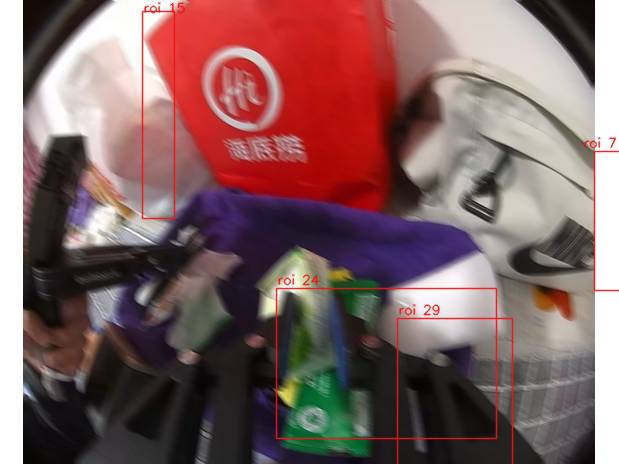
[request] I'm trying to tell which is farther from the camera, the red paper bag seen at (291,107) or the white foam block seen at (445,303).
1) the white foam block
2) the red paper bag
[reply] 2
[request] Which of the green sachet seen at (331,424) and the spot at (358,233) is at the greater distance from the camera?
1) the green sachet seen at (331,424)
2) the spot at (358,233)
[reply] 2
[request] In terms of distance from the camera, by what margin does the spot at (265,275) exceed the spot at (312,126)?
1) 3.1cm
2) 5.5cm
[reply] 2
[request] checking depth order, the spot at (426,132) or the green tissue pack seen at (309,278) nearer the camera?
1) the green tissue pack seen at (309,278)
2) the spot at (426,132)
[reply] 1
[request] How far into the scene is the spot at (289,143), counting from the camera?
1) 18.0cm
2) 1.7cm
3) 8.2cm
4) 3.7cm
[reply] 1
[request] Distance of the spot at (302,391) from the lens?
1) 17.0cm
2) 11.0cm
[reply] 2
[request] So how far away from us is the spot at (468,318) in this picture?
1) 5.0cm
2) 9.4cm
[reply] 2
